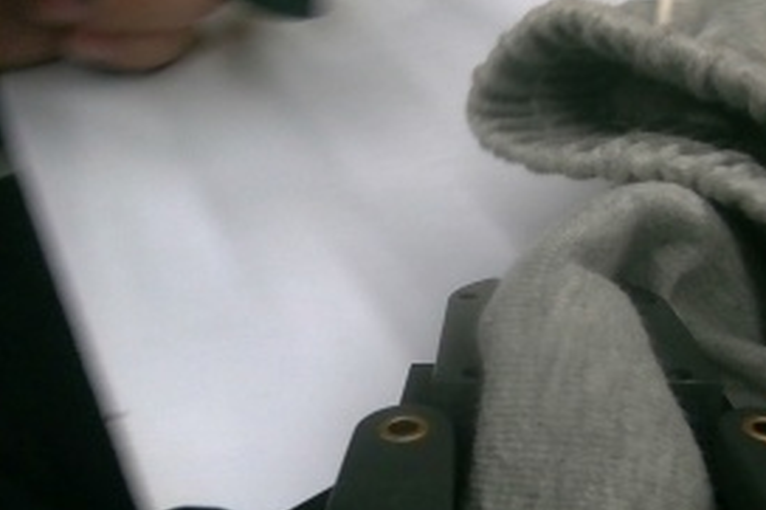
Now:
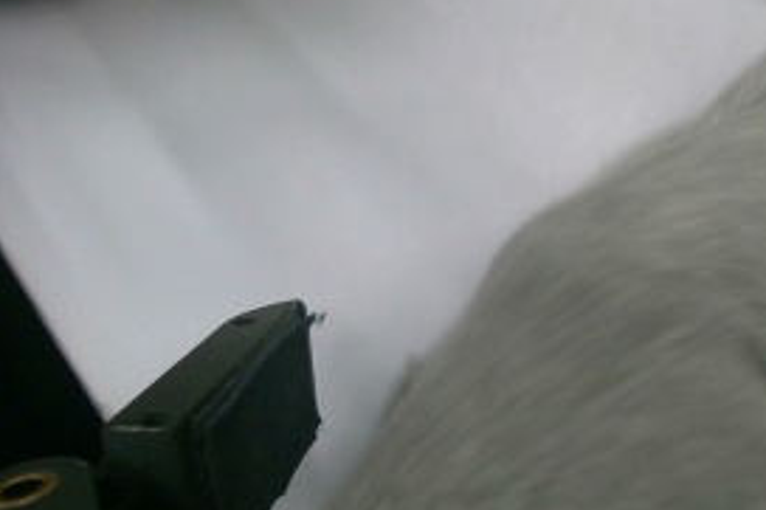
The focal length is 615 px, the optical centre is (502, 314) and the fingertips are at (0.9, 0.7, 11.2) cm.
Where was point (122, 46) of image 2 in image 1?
[189, 120]
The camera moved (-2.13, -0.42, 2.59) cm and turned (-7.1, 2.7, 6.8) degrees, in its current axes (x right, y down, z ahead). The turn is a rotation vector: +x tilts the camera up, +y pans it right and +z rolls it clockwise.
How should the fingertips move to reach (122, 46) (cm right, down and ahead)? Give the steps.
In image 1: (189, 120)
Lens distortion: small
With the camera's turn undone = (189, 120) rotated by (7.1, -2.7, -6.8) degrees = (109, 70)
Disparity in y = 70 - 46 = 24 px
Pixels from centre = 70 - 314 = -244 px
Depth = (focal length * move down - pixels from centre * move ahead) / disparity = (615 * (-0.42) - (-244) * 2.59) / 24 = (-258.3 - (-631.96)) / 24 = 373.66 / 24 = 15.6 cm
Right of the camera ~ -9.8 cm
Down from the camera ~ -6.9 cm
From the fingertips = (right, down, depth) - fingertips = (-9.8, -6.9, 15.6) - (0.9, 0.7, 11.2) = (-10.7, -7.6, 4.4) cm
Between the fingers? no
